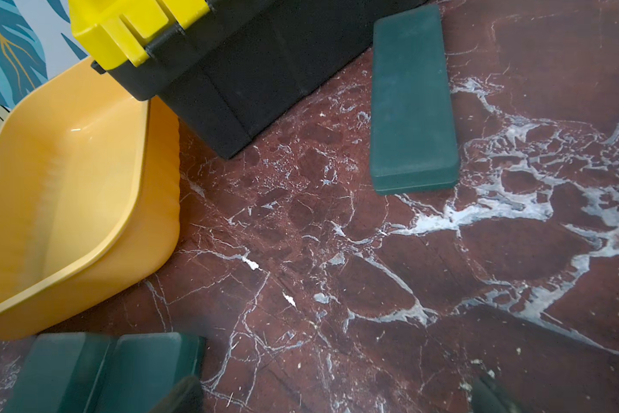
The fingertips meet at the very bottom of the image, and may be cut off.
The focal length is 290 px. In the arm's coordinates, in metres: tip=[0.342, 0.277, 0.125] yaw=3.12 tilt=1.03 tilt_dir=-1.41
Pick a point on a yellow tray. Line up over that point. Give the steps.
Yellow tray: pixel (66, 226)
Going straight down, the gripper lands at: (385, 401)
Offset right in the image ≈ -0.392 m
Offset up in the image ≈ 0.181 m
Image right, in the arm's axes = (cos(yaw), sin(yaw)) = (cos(3.12), sin(3.12)) = (-1.000, 0.022)
Image up, in the arm's axes = (-sin(yaw), cos(yaw)) = (-0.022, -1.000)
Move = offset right · image right + offset up · image up = -0.392 · (-1.000, 0.022) + 0.181 · (-0.022, -1.000) = (0.388, -0.190) m
Target = tip + move = (0.342, 0.277) + (0.388, -0.190) = (0.730, 0.087) m
Length of the move = √(0.388² + (-0.190)²) = 0.432 m
Lined up already (within 0.02 m)? 0.432 ≥ 0.02, so no
